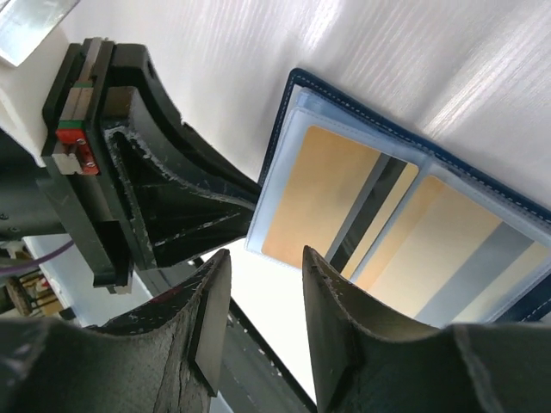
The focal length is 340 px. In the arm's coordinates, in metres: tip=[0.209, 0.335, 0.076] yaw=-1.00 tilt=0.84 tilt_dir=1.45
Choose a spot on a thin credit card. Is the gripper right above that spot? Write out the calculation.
Thin credit card: at (345, 188)
Going straight down, the gripper lands at: (321, 224)
Error right in the image: about 0.011 m
Error up in the image: about 0.021 m
Image right, in the arm's axes = (cos(yaw), sin(yaw)) = (cos(-1.00), sin(-1.00)) = (0.540, -0.841)
Image up, in the arm's axes = (-sin(yaw), cos(yaw)) = (0.841, 0.540)
Move = error right * image right + error up * image up = 0.011 * (0.540, -0.841) + 0.021 * (0.841, 0.540) = (0.024, 0.002) m
Goal = tip + move = (0.209, 0.335) + (0.024, 0.002) = (0.233, 0.337) m
Length of the move = sqrt(0.024^2 + 0.002^2) = 0.024 m
Lined up (within 0.02 m)? 0.024 >= 0.02, so no
